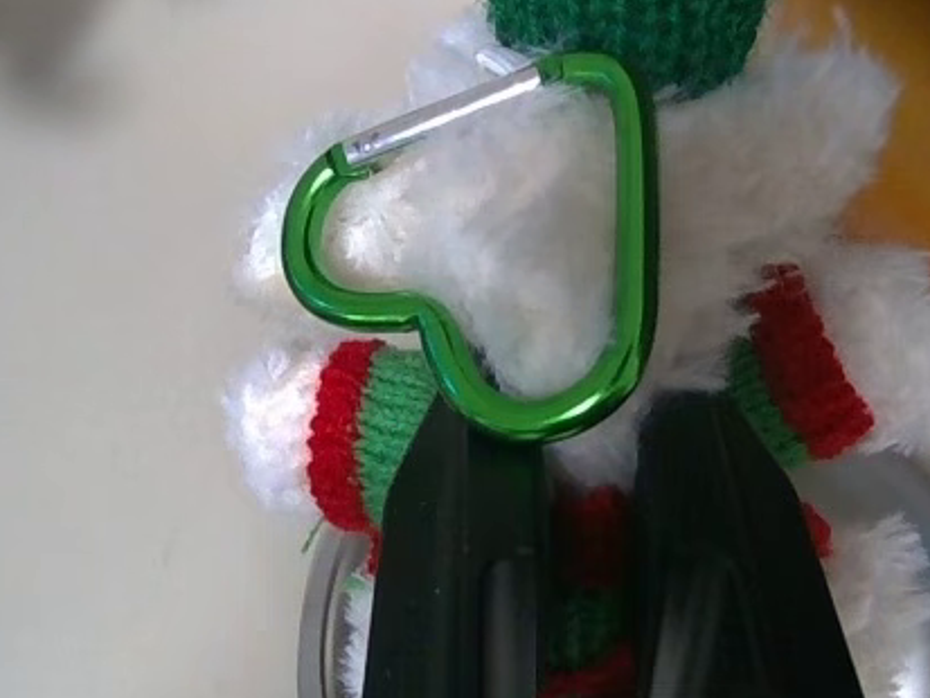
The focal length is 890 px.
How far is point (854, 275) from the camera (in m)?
0.10
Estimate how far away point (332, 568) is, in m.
0.25
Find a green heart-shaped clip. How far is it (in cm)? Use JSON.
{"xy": [570, 410], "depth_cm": 8.1}
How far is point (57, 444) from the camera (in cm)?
27.7
